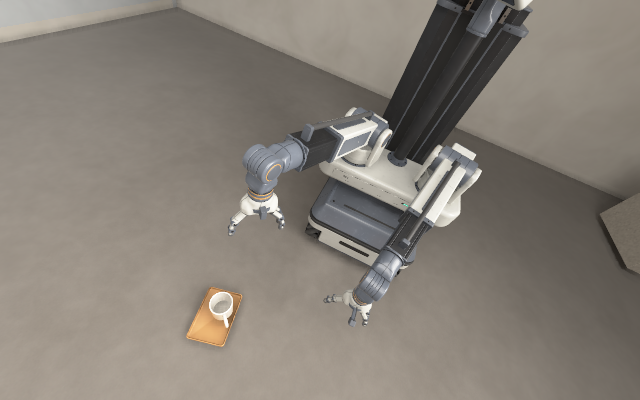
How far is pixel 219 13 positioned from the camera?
7.944 feet

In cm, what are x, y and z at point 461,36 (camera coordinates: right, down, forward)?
(43.2, -49.9, 76.1)

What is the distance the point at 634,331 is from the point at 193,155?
99.12 inches

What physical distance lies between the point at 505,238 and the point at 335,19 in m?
2.09

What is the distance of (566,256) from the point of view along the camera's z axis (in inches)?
60.88

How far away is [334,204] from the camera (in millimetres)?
1030

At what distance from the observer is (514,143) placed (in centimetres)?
219.5

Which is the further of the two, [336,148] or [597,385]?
[597,385]

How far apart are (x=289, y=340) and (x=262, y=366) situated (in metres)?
0.12

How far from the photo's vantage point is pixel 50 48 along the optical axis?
165.3 centimetres

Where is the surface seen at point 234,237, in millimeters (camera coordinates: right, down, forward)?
(-383, 168, 1118)

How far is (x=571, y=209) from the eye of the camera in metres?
1.89

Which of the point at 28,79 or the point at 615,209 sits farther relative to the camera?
the point at 615,209

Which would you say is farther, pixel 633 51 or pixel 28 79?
pixel 633 51

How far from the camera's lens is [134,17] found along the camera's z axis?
2191 mm

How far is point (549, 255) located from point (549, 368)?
71.5 cm

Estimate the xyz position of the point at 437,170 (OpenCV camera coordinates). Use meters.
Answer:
(0.395, -0.099, 0.838)

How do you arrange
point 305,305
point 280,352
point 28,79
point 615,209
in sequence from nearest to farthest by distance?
point 280,352
point 305,305
point 28,79
point 615,209

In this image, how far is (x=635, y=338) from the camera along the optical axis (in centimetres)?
127.9

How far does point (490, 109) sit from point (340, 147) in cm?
204.1

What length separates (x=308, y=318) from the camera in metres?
0.98

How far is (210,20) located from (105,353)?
9.487 feet

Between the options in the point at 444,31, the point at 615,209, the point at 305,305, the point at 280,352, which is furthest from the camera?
the point at 615,209
